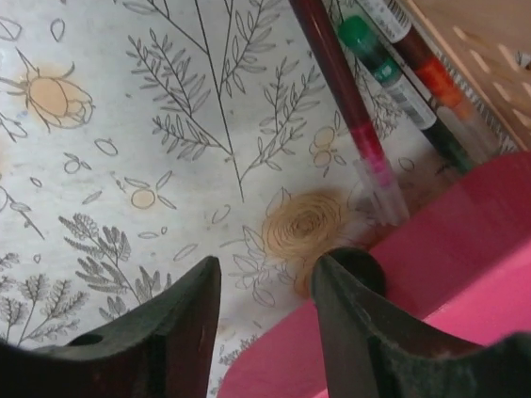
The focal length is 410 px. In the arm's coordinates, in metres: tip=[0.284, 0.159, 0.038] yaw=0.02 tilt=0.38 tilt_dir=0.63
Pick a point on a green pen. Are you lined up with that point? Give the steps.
Green pen: pixel (358, 38)
Spot straight below the gripper: (241, 205)
Error right in the image ≈ 0.044 m
Error up in the image ≈ 0.067 m
Image right, in the arm's axes = (cos(yaw), sin(yaw)) = (cos(0.02), sin(0.02)) = (1.000, 0.020)
Image up, in the arm's axes = (-sin(yaw), cos(yaw)) = (-0.020, 1.000)
Move = error right × image right + error up × image up = 0.044 × (1.000, 0.020) + 0.067 × (-0.020, 1.000) = (0.043, 0.068) m
New position = tip + move = (0.284, 0.159) + (0.043, 0.068) = (0.327, 0.227) m
Length of the move = √(0.043² + 0.068²) = 0.080 m
Lined up (within 0.02 m)? 0.080 ≥ 0.02, so no
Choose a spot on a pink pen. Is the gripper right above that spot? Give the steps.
Pink pen: pixel (375, 170)
Spot straight below the gripper: (241, 205)
Error right in the image ≈ 0.059 m
Error up in the image ≈ 0.010 m
Image right, in the arm's axes = (cos(yaw), sin(yaw)) = (cos(0.02), sin(0.02)) = (1.000, 0.020)
Image up, in the arm's axes = (-sin(yaw), cos(yaw)) = (-0.020, 1.000)
Move = error right × image right + error up × image up = 0.059 × (1.000, 0.020) + 0.010 × (-0.020, 1.000) = (0.059, 0.011) m
New position = tip + move = (0.284, 0.159) + (0.059, 0.011) = (0.343, 0.170) m
Length of the move = √(0.059² + 0.011²) = 0.060 m
Lined up (within 0.02 m)? 0.060 ≥ 0.02, so no
